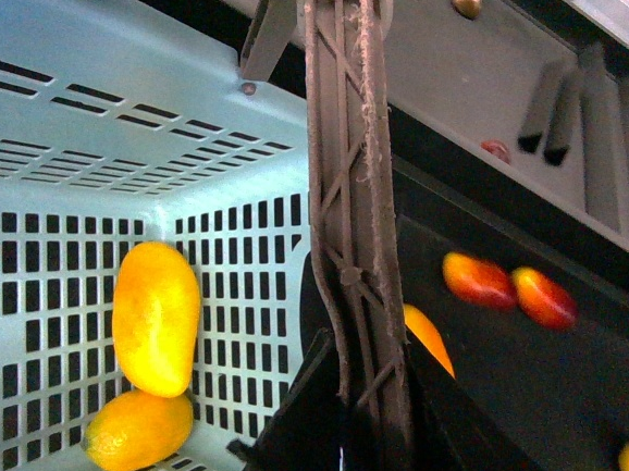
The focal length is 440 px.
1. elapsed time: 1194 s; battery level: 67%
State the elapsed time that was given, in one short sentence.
The elapsed time is 1194 s.
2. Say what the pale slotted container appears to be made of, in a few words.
Light-coloured plastic
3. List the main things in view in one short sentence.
There is a pale slotted basket with two yellow fruit-like objects, a brown ribbed gripper finger, some red and orange items on a dark surface, and a grey tray-like object.
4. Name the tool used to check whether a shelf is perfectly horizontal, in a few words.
A spirit level
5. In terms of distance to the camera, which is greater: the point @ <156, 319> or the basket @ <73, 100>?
the point @ <156, 319>
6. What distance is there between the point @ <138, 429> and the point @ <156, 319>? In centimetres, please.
7.9 cm
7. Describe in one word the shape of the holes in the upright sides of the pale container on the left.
Rectangular
